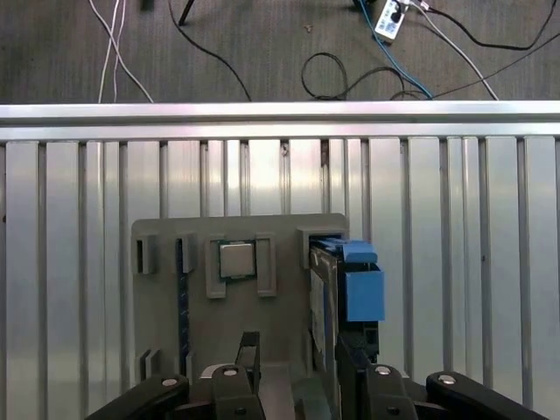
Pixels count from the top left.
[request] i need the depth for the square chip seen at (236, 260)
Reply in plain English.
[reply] The estimated depth of the square chip seen at (236, 260) from the camera is 0.323 metres.
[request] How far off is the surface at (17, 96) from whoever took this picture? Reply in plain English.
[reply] The camera sees the surface at (17, 96) at a depth of 1.187 metres.
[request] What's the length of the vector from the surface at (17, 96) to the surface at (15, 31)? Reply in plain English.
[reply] The surface at (17, 96) and the surface at (15, 31) sit about 0.225 metres from each other.
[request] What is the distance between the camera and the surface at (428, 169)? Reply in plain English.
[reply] Judging by eye, the surface at (428, 169) is 0.347 metres from the camera.
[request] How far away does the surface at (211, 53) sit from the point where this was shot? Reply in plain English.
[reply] The range from the camera to the surface at (211, 53) is 1.197 metres.
